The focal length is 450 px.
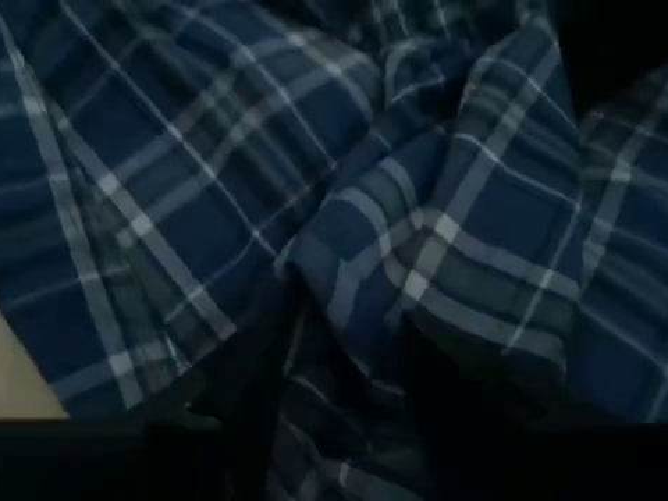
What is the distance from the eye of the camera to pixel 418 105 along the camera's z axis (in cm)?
15.3

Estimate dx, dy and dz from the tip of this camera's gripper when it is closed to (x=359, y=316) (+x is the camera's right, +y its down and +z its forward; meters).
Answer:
(0.003, -0.003, 0.007)

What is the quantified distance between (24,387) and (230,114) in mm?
100

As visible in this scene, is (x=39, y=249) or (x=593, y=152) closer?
(x=39, y=249)

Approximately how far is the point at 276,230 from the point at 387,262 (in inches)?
1.41

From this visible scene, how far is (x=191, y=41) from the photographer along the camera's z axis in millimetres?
144

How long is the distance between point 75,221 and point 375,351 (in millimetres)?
97

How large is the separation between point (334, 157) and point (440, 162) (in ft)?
0.107

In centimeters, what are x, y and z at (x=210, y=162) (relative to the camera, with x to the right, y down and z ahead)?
(-3.9, -2.8, 14.1)

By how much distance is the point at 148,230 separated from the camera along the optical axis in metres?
0.136

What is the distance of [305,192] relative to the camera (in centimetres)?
14.0

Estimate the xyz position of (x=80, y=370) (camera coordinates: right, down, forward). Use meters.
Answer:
(-0.072, 0.034, 0.123)

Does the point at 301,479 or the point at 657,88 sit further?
the point at 657,88

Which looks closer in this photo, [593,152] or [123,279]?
[123,279]

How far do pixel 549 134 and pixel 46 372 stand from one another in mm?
167

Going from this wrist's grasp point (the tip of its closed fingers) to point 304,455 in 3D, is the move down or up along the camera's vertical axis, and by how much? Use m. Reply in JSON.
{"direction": "down", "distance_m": 0.034}

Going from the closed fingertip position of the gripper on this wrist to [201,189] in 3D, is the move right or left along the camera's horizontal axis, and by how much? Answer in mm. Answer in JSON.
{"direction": "left", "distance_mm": 45}

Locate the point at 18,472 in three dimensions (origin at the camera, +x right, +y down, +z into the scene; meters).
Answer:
(-0.025, 0.018, 0.034)

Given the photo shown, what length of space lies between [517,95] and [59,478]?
15.3 centimetres

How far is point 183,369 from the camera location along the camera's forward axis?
0.422 ft

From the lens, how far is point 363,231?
12.3 centimetres

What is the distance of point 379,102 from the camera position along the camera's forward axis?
0.525ft

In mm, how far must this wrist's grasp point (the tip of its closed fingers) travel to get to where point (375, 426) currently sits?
31

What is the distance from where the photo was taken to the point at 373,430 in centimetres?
12.1

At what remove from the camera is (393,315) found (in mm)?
121
